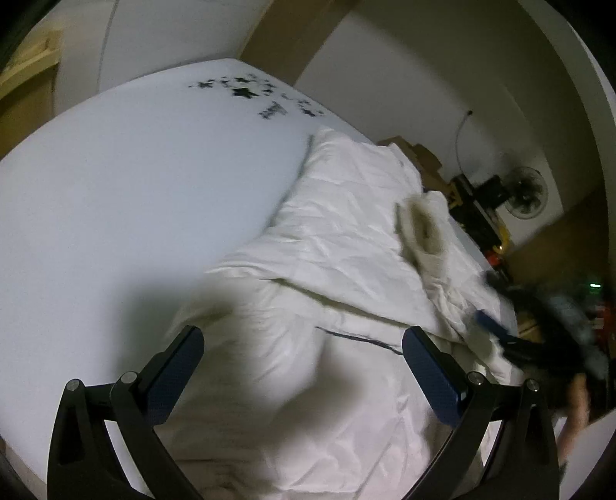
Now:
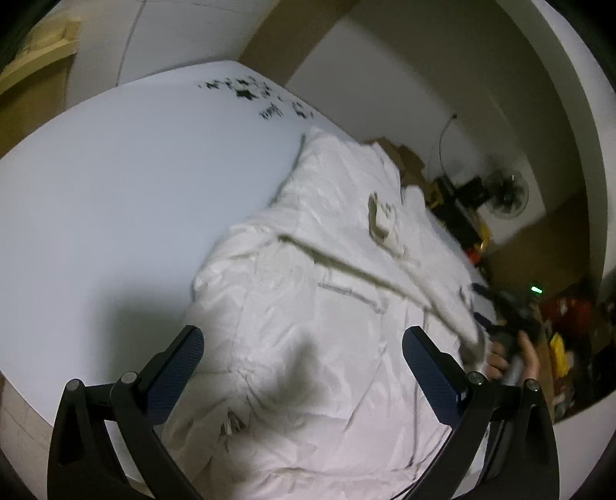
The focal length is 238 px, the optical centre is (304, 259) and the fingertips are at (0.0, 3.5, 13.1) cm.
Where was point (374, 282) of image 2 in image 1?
[396, 322]
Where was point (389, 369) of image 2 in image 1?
[408, 425]
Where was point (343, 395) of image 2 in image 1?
[351, 468]
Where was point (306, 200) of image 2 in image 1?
[310, 224]
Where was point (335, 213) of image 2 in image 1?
[349, 237]
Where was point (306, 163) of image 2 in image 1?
[313, 171]
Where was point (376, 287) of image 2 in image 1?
[399, 327]
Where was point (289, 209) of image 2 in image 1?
[287, 239]
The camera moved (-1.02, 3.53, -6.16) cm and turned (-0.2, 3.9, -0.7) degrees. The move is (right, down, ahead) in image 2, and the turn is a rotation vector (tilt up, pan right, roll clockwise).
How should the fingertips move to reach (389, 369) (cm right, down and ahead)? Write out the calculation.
In image 1: (408, 425)
Lens distortion: too large to triangulate
Depth ≈ 24.4 cm
Right of the camera ≈ 9.9 cm
Down from the camera ≈ 12.9 cm
From the fingertips = (right, down, depth) - fingertips = (9.9, 12.9, 24.4) - (0.0, 3.5, 13.1) = (9.9, 9.4, 11.3) cm
Is that point where the fingertips would close? no
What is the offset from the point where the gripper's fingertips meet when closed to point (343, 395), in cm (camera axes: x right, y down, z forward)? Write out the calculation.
In image 1: (351, 468)
Lens distortion: too large to triangulate
Depth ≈ 19.3 cm
Right of the camera ≈ 3.6 cm
Down from the camera ≈ 12.6 cm
From the fingertips = (right, down, depth) - fingertips = (3.6, 12.6, 19.3) - (0.0, 3.5, 13.1) = (3.6, 9.1, 6.2) cm
Is that point where the fingertips would close? no
